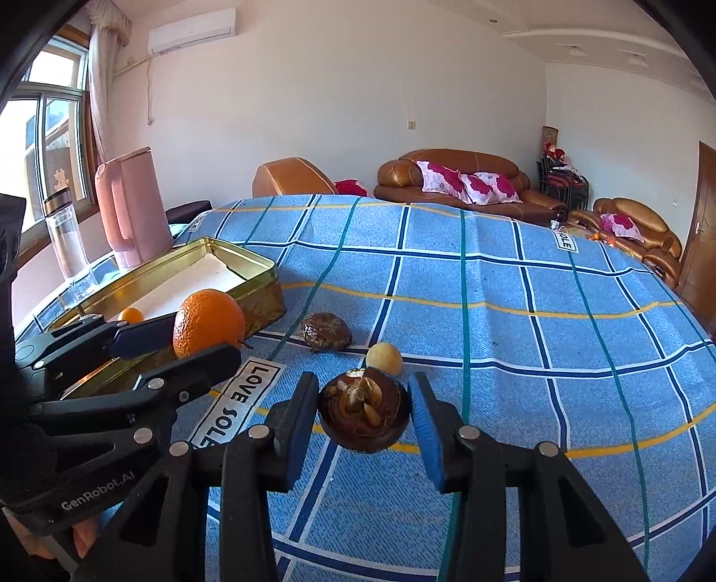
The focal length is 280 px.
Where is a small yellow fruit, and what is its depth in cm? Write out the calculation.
Position in the image: (384, 356)
Endpoints: (368, 350), (402, 363)
Apparent span = √((402 − 368)² + (363 − 350)²) = 36 px
Real span ≈ 2.6 cm
Depth = focal length × real span ÷ apparent span = 280 × 2.6 ÷ 36 = 20.2 cm
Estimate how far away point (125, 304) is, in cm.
27.0
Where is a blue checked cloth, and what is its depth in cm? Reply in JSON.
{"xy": [575, 350], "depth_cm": 19.7}
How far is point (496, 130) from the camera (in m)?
2.64
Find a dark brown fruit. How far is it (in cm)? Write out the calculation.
Position in the image: (326, 332)
Endpoints: (302, 332), (350, 331)
Apparent span = √((350 − 302)² + (332 − 331)²) = 48 px
Real span ≈ 3.7 cm
Depth = focal length × real span ÷ apparent span = 280 × 3.7 ÷ 48 = 21.6 cm
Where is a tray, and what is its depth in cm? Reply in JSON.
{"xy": [259, 296], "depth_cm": 23.6}
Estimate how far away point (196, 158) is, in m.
1.82
